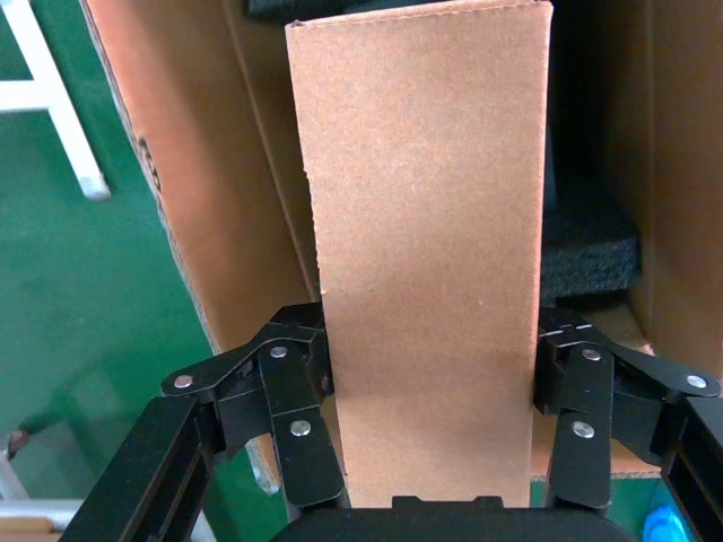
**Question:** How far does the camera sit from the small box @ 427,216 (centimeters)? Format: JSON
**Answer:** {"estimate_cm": 12.1}

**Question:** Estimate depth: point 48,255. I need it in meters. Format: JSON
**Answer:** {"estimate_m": 1.525}

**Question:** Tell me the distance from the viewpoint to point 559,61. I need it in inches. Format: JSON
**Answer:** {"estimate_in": 18.7}

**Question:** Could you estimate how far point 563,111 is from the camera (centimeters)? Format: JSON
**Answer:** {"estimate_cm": 49.5}

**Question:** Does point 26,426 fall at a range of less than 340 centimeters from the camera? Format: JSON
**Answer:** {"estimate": true}

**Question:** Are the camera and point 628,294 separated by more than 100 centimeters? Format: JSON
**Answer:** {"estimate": false}

